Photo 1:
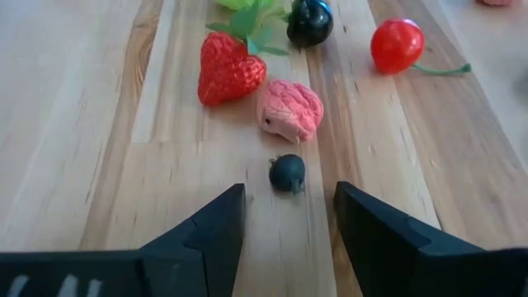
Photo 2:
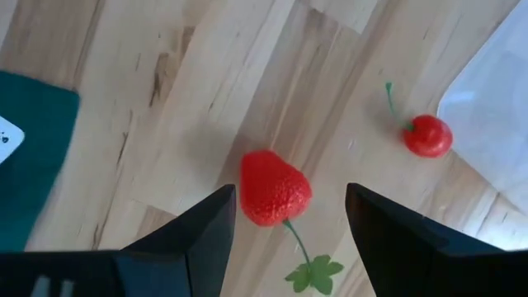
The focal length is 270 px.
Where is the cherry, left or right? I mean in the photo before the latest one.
Right.

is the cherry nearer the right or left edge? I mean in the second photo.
Right.

